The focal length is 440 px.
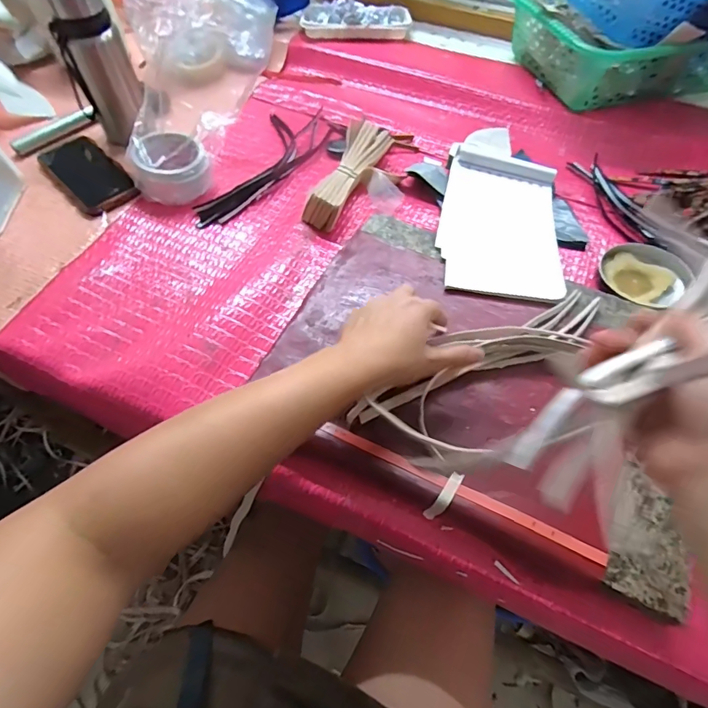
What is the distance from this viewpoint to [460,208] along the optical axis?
546 mm

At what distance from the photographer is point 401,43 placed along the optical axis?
2.481ft

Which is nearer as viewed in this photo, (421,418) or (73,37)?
(421,418)

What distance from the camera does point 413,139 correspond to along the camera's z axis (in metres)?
0.67

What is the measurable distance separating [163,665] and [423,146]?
2.419ft

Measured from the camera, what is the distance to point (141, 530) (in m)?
0.24

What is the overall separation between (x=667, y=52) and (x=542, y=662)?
1.15 m

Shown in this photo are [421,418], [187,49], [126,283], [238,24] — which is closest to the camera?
[421,418]

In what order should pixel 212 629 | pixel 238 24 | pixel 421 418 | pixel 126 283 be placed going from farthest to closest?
pixel 238 24, pixel 126 283, pixel 212 629, pixel 421 418

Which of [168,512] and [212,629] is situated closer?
[168,512]

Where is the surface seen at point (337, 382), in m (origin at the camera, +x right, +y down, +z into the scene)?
(-0.012, 0.021, 0.318)

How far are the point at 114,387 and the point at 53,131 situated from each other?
1.512ft

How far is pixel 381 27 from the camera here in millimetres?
764

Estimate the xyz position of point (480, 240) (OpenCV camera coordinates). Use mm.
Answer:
(151, -135, 524)

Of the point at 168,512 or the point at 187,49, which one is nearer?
the point at 168,512

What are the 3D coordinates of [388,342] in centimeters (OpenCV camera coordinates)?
(2.7, -0.9, 34.7)

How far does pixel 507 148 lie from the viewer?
61.8cm

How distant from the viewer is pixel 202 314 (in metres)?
0.49

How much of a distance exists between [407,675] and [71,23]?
80.1 centimetres

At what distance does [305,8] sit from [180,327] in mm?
651

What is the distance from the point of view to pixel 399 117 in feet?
2.29

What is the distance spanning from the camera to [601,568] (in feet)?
1.12

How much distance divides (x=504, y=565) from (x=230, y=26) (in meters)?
0.69
